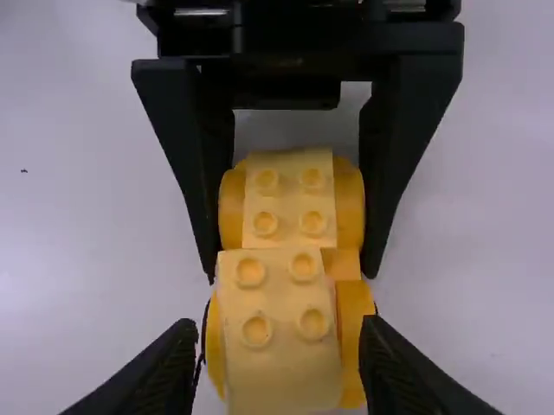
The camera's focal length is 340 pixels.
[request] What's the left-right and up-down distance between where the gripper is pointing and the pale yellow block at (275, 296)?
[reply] 0.1 centimetres left and 0.6 centimetres up
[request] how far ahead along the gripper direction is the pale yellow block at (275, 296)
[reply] 1.0 centimetres
